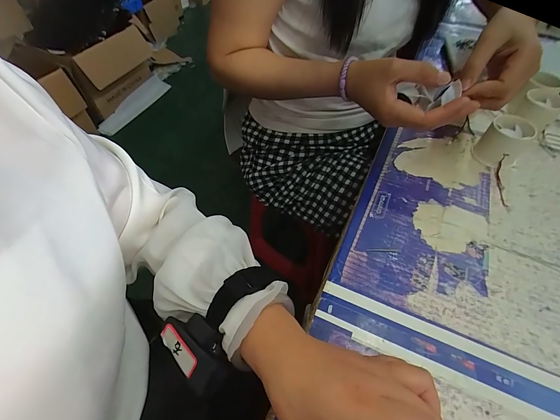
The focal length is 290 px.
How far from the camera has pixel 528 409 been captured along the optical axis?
0.766 ft

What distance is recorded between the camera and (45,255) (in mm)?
173

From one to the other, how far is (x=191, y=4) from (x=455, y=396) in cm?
278.1

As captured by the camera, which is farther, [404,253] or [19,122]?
[404,253]

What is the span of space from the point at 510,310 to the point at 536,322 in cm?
2.1

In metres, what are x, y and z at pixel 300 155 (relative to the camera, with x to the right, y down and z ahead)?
(0.038, -0.101, 0.545)

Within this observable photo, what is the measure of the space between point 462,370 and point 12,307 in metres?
0.323

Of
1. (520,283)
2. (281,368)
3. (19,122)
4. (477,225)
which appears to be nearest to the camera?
(19,122)

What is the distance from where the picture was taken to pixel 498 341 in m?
0.265

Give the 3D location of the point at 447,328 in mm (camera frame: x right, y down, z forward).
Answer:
(155, 110, 272)

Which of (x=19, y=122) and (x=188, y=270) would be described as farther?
(x=188, y=270)

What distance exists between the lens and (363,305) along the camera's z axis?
0.940 ft

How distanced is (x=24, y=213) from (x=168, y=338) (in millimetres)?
150

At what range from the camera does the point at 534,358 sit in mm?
256

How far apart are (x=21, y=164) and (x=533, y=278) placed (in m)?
0.440

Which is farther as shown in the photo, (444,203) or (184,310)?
(444,203)

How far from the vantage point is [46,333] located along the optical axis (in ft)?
0.550

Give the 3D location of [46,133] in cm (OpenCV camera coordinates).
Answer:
(-13.9, -4.6, 17.6)

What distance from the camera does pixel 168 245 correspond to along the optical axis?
11.39 inches

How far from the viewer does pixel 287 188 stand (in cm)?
57.6

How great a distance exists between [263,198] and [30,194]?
45.4 cm

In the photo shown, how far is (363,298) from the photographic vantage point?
290mm

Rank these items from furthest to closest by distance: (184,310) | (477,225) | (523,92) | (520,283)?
(523,92), (477,225), (520,283), (184,310)
